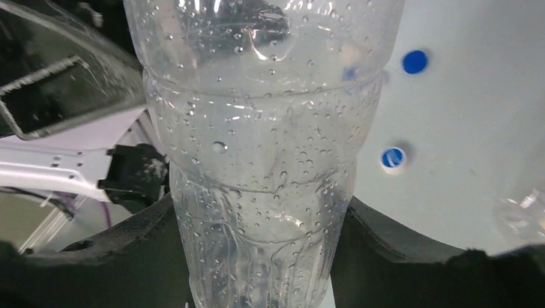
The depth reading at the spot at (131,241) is 8.0 cm.
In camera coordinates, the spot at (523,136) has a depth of 33.2 cm.
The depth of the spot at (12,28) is 12.9 cm.
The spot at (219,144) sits 7.7 cm from the camera.
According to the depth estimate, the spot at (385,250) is 7.2 cm from the camera.
